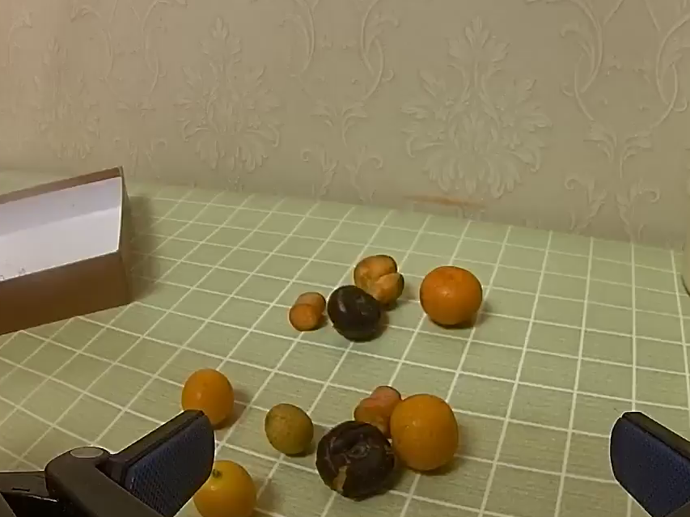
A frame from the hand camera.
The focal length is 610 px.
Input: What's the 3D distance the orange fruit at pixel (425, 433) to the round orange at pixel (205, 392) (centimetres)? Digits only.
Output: 13.2
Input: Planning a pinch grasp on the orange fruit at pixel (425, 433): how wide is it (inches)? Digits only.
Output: 1.3
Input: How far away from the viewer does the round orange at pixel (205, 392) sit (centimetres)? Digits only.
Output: 33.6
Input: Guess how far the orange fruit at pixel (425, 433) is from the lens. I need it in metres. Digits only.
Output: 0.302
